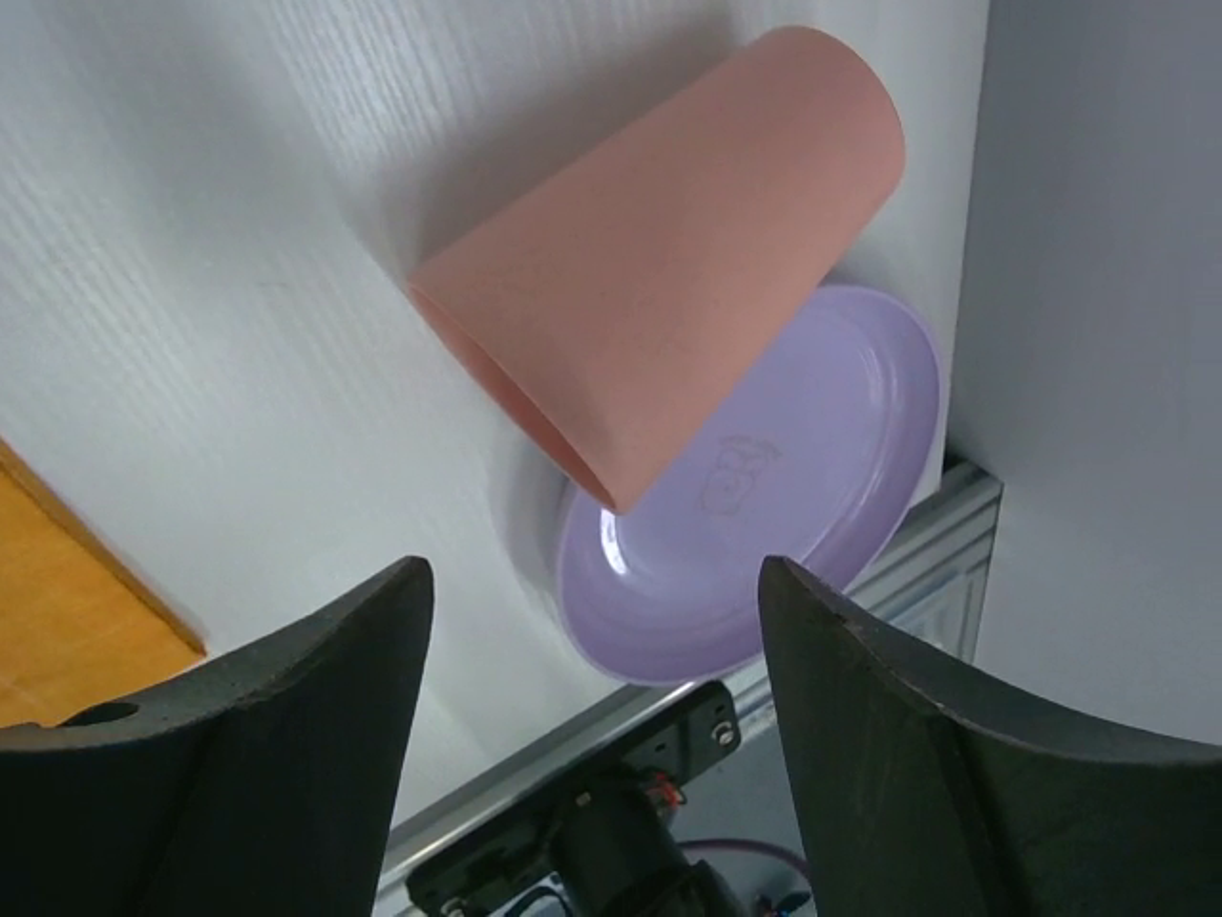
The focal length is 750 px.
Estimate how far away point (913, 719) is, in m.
0.076
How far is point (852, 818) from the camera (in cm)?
9.4
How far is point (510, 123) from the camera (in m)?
0.211
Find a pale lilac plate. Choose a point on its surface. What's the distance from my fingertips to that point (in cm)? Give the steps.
Where the fingertips would meet: at (592, 567), depth ~ 14.9 cm
Pale lilac plate: at (804, 469), depth ~ 35.4 cm
Ahead = object depth - fingertip depth = 35.4 - 14.9 = 20.5 cm
Right of the fingertips ~ 9.6 cm
Down from the fingertips ~ -1.8 cm
Total distance = sqrt(ahead**2 + right**2 + down**2) = sqrt(20.5**2 + 9.6**2 + (-1.8)**2) = 22.7 cm
